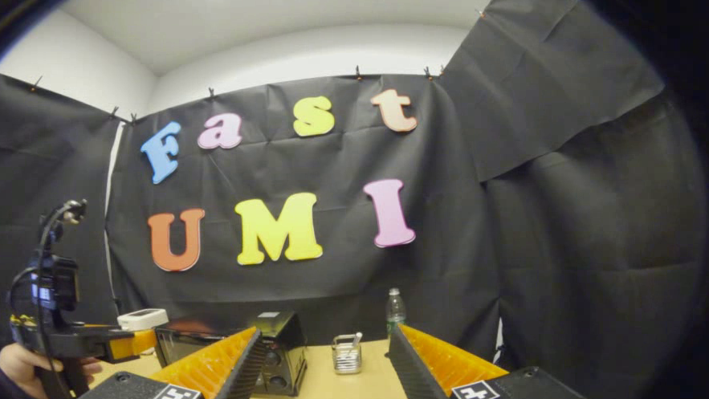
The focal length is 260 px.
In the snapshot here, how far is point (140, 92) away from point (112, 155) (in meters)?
1.247

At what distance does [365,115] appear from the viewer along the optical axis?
46.57 inches

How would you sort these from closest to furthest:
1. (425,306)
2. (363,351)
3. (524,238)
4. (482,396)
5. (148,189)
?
(482,396), (363,351), (524,238), (425,306), (148,189)

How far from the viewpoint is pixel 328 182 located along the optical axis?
1.081 m

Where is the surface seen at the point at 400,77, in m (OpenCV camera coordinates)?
(0.272, -0.775, 1.272)

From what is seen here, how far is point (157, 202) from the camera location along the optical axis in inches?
39.47

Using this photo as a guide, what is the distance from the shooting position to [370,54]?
1820 millimetres

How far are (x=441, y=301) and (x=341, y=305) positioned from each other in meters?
0.402

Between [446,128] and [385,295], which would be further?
[446,128]

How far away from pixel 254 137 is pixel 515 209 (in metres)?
1.184

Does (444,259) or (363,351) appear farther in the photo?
(444,259)

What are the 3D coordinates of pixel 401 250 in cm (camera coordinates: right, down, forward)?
(19.0, 22.1, 98.3)

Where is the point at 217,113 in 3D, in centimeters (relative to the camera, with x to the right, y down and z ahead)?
(-71.7, -55.7, 118.3)

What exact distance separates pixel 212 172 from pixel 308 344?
0.964 meters

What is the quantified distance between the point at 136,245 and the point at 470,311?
1.591m

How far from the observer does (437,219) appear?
1.027 m

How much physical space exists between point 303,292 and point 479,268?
0.728 m

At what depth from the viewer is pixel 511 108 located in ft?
2.596

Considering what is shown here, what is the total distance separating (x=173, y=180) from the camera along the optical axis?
1.046m

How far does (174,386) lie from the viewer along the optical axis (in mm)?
52

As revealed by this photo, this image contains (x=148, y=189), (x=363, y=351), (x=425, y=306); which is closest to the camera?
(x=363, y=351)

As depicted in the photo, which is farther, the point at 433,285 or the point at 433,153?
the point at 433,153

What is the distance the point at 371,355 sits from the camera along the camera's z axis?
652mm
